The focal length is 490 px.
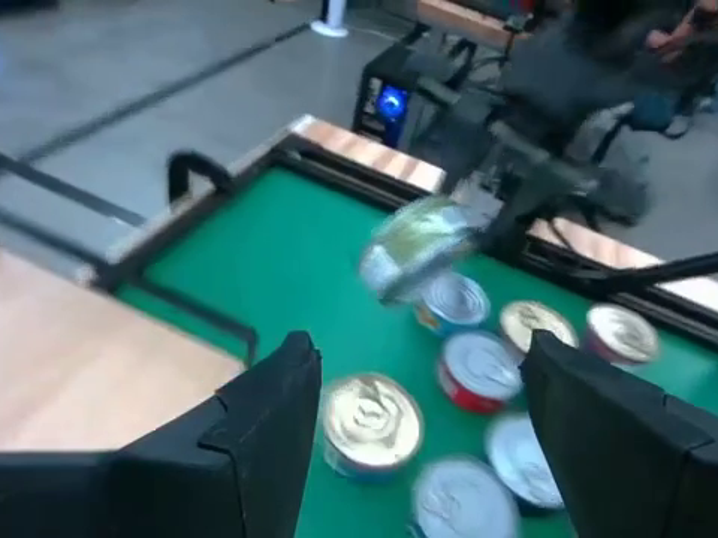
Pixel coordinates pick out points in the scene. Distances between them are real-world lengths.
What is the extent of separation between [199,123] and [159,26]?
4.303 ft

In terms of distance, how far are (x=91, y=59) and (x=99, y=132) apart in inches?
31.70

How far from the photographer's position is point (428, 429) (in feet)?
1.530

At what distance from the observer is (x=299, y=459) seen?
0.286 ft

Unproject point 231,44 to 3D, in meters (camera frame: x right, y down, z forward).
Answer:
(-0.864, -1.524, 3.308)

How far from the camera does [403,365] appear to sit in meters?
0.518

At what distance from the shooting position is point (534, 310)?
557mm

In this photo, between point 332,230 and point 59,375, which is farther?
point 332,230

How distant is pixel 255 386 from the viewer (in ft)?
0.256

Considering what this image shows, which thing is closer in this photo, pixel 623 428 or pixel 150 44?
pixel 623 428

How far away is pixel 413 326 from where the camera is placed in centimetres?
56.2

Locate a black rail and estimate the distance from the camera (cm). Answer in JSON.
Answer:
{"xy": [180, 174], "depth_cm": 65.7}

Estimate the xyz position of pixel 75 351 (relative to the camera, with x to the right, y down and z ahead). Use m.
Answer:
(-0.166, 0.049, 0.286)

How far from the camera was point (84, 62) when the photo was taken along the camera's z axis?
106.00 inches

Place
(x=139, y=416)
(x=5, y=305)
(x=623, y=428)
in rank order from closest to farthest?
(x=623, y=428), (x=139, y=416), (x=5, y=305)

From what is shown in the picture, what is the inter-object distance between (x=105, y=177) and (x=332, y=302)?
1.796 meters

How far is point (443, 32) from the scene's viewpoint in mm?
1979

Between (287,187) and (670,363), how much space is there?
570 mm
